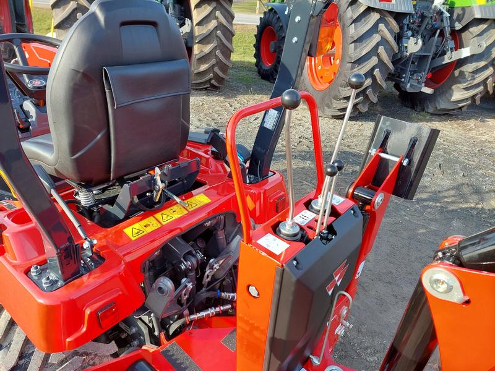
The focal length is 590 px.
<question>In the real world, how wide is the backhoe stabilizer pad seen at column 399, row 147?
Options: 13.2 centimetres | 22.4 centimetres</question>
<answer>22.4 centimetres</answer>
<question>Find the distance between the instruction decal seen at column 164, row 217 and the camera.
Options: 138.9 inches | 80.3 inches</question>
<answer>80.3 inches</answer>
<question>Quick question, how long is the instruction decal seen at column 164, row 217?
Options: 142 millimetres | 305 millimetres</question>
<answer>305 millimetres</answer>
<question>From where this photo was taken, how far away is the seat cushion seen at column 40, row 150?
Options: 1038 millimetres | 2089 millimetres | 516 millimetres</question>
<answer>2089 millimetres</answer>
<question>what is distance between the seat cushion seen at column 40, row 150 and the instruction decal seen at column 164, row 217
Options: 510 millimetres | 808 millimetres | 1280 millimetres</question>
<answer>510 millimetres</answer>
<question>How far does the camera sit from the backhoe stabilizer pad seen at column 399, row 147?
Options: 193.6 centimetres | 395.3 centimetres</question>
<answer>193.6 centimetres</answer>
